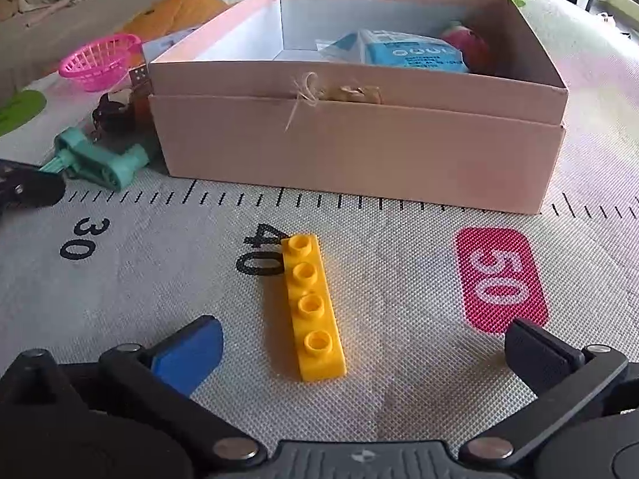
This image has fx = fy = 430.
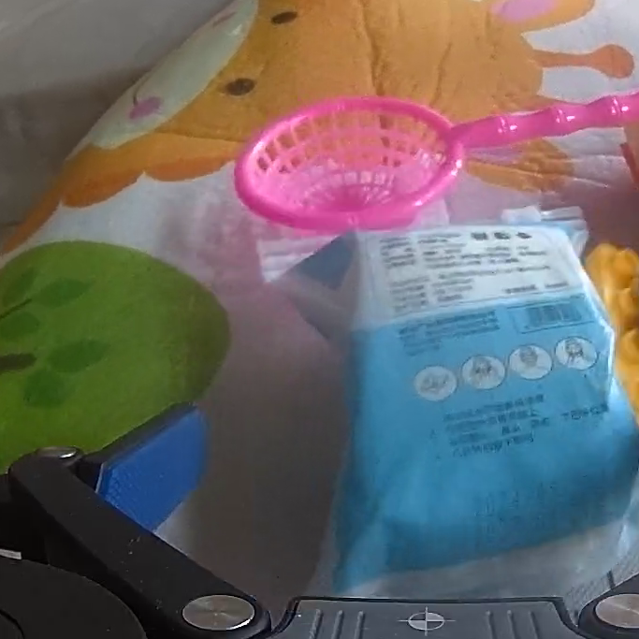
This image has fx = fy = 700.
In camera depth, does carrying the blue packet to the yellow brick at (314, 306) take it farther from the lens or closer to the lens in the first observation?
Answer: closer
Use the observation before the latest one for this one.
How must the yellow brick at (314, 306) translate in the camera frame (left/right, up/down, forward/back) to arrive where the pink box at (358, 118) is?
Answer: right: 15 mm / up: 76 mm / forward: 34 mm
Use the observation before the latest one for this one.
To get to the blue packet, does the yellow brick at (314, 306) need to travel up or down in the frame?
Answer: up
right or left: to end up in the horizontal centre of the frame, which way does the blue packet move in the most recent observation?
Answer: left
